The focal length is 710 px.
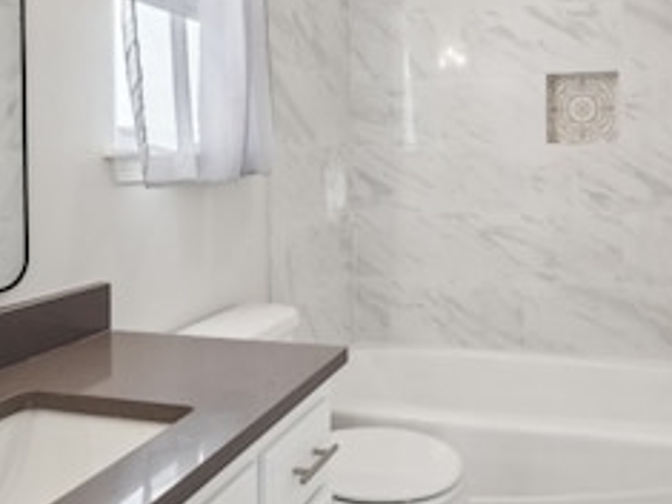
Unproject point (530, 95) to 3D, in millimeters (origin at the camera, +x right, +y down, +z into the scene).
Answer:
(850, -684, 2917)

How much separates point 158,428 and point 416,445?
1100 mm

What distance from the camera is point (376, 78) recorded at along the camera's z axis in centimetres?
314

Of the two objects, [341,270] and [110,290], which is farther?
[341,270]

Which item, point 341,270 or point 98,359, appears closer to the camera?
point 98,359

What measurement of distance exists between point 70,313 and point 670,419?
7.33 ft

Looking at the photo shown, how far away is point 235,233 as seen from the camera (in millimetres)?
2221

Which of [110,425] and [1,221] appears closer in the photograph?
[110,425]

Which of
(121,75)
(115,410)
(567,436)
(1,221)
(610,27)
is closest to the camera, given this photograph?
(115,410)

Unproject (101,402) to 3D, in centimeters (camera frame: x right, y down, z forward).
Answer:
(-34, 21, 116)

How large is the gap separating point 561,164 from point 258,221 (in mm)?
1356

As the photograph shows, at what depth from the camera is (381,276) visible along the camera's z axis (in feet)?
10.7

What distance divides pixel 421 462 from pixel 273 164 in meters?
1.08

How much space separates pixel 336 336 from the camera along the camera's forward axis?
311 centimetres

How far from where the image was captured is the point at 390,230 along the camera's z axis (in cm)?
323

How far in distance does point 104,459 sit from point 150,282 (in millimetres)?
732

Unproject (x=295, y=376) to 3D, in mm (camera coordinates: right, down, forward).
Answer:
(-57, 192, 1233)

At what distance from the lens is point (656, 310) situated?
285 cm

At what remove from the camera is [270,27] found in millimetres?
2414

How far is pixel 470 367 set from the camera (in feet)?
10.1

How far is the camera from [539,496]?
7.66 feet

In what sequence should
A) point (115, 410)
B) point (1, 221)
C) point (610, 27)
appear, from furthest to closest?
point (610, 27) > point (1, 221) > point (115, 410)

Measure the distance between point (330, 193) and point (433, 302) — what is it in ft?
2.25
